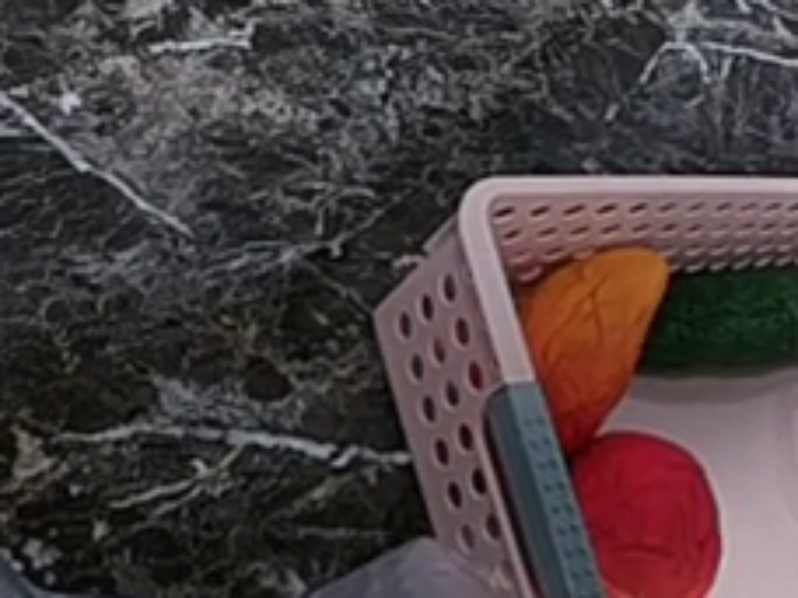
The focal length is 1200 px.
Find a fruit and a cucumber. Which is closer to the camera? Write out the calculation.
Fruit: at (645, 491), depth ≈ 38.8 cm
Cucumber: at (768, 316), depth ≈ 49.4 cm
Comparison: 38.8 < 49.4
Answer: fruit
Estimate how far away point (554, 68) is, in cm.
53.0
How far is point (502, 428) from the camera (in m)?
0.338
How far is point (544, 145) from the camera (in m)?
0.508
